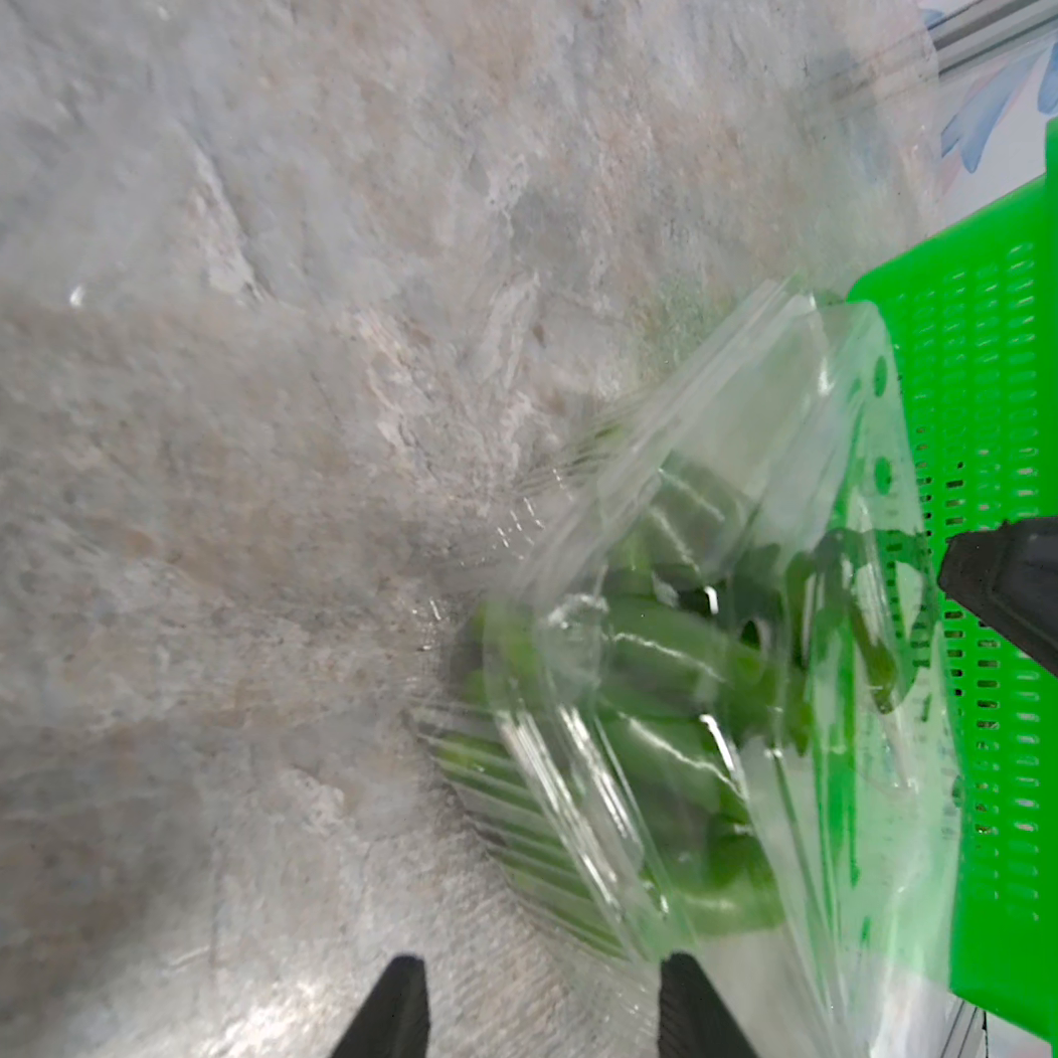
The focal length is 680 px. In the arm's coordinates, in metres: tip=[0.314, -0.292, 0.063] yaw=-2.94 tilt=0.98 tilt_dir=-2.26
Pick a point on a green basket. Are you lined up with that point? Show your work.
Green basket: at (986, 302)
Going straight down, the gripper lands at: (352, 898)
Offset right in the image ≈ 0.242 m
Offset up in the image ≈ 0.174 m
Image right, in the arm's axes = (cos(yaw), sin(yaw)) = (cos(-2.94), sin(-2.94)) = (-0.980, -0.200)
Image up, in the arm's axes = (-sin(yaw), cos(yaw)) = (0.200, -0.980)
Move = offset right * image right + offset up * image up = 0.242 * (-0.980, -0.200) + 0.174 * (0.200, -0.980) = (-0.202, -0.219) m
New position = tip + move = (0.314, -0.292) + (-0.202, -0.219) = (0.112, -0.511) m
Length of the move = sqrt((-0.202)^2 + (-0.219)^2) = 0.298 m
Lined up (within 0.02 m)? 0.298 >= 0.02, so no
